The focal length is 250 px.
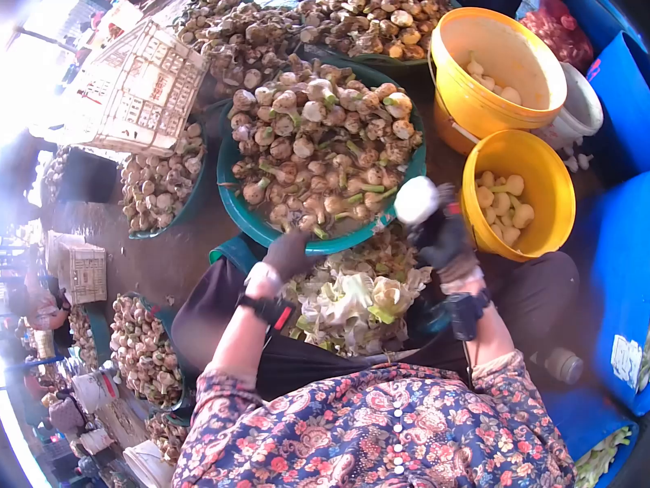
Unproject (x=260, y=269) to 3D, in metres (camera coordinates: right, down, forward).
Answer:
(-0.102, 0.041, 0.388)

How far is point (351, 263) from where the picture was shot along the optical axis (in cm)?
59.8

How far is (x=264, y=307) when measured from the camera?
0.370 meters

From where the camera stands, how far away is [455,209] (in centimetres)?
33.0

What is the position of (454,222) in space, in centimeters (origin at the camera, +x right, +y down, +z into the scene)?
(18.8, -3.2, 33.0)

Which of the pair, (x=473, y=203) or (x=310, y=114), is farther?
(x=310, y=114)

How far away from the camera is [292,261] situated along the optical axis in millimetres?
401

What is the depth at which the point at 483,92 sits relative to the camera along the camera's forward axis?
0.313 meters

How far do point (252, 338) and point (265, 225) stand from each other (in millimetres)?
369

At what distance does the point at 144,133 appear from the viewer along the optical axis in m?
0.478

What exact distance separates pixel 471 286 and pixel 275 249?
32.0 centimetres

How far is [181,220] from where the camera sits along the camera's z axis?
915mm

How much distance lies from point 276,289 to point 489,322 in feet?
1.069

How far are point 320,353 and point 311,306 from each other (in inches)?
4.90

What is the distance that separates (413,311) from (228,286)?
44.0 centimetres

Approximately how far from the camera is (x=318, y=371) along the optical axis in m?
0.482

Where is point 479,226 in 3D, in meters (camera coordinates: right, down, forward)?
(0.286, -0.034, 0.400)

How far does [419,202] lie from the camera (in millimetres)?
310

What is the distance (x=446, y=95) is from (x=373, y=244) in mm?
400
